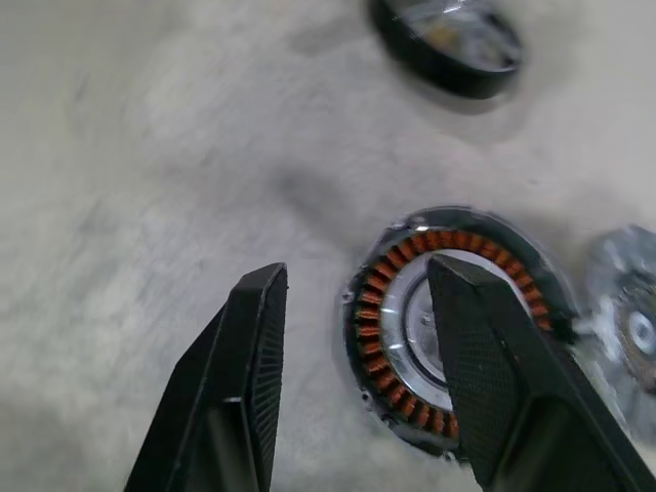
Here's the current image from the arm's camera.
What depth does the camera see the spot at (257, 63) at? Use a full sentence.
Relative to the camera, the spot at (257, 63) sits at a depth of 6.9 inches.

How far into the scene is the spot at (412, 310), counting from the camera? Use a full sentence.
The spot at (412, 310) is at a depth of 5.5 inches.

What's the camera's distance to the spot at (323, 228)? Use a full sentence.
The distance between the lens and the spot at (323, 228) is 6.1 inches.

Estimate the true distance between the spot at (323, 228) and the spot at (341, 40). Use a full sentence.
The estimated distance from the spot at (341, 40) to the spot at (323, 228) is 3.7 inches.

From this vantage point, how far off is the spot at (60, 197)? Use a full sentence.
The photo places the spot at (60, 197) at a depth of 5.8 inches.

